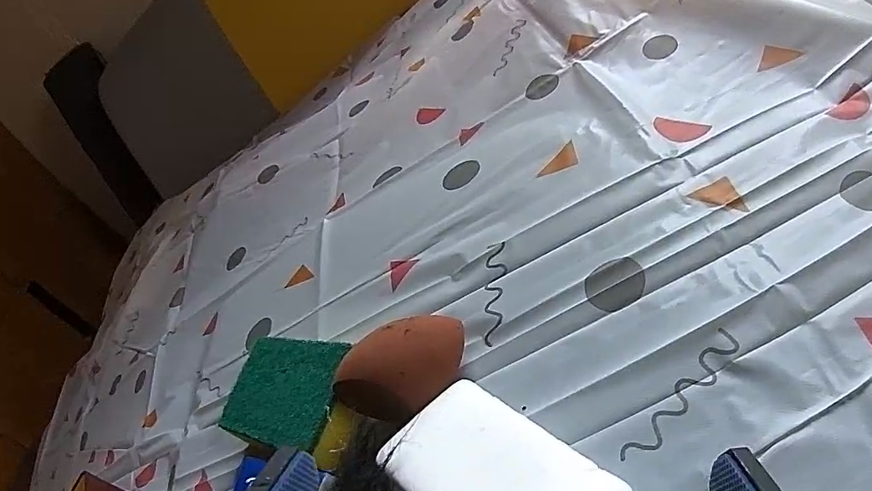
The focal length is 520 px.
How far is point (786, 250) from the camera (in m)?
0.216
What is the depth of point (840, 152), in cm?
22.8
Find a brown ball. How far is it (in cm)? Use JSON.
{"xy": [407, 360], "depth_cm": 23.8}
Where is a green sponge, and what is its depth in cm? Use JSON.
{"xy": [281, 398], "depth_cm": 27.2}
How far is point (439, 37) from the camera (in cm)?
53.0
